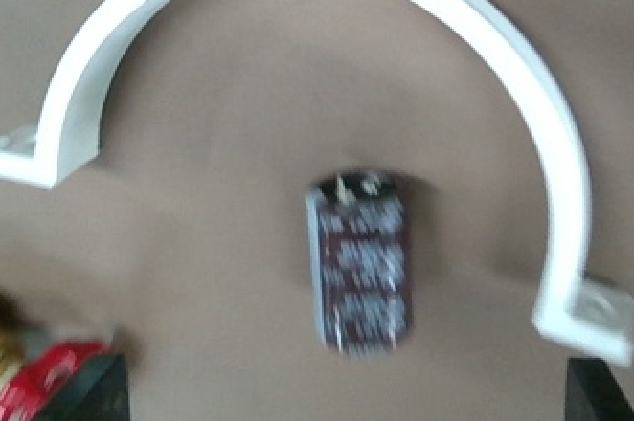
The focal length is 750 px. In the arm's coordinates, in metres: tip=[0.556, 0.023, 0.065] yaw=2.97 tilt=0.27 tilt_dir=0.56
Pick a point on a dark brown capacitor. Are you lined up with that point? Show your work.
Dark brown capacitor: pixel (355, 209)
Spot straight below the gripper: (389, 295)
Error right in the picture: about -0.009 m
Error up in the picture: about 0.025 m
Picture right, in the arm's axes = (cos(yaw), sin(yaw)) = (cos(2.97), sin(2.97)) = (-0.985, 0.171)
Picture up, in the arm's axes = (-sin(yaw), cos(yaw)) = (-0.171, -0.985)
Move = error right * picture right + error up * picture up = -0.009 * (-0.985, 0.171) + 0.025 * (-0.171, -0.985) = (0.005, -0.026) m
New position = tip + move = (0.556, 0.023) + (0.005, -0.026) = (0.561, -0.003) m
Distance to move = sqrt(0.005^2 + (-0.026)^2) = 0.026 m
Lined up (within 0.02 m)? 0.026 >= 0.02, so no
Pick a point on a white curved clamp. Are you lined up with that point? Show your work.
White curved clamp: pixel (588, 318)
Spot straight below the gripper: (389, 295)
Error right in the picture: about 0.054 m
Error up in the picture: about -0.004 m
Picture right, in the arm's axes = (cos(yaw), sin(yaw)) = (cos(2.97), sin(2.97)) = (-0.985, 0.171)
Picture up, in the arm's axes = (-sin(yaw), cos(yaw)) = (-0.171, -0.985)
Move = error right * picture right + error up * picture up = 0.054 * (-0.985, 0.171) + (-0.004) * (-0.171, -0.985) = (-0.053, 0.013) m
New position = tip + move = (0.556, 0.023) + (-0.053, 0.013) = (0.503, 0.036) m
Distance to move = sqrt((-0.053)^2 + 0.013^2) = 0.055 m
Lined up (within 0.02 m)? 0.055 >= 0.02, so no
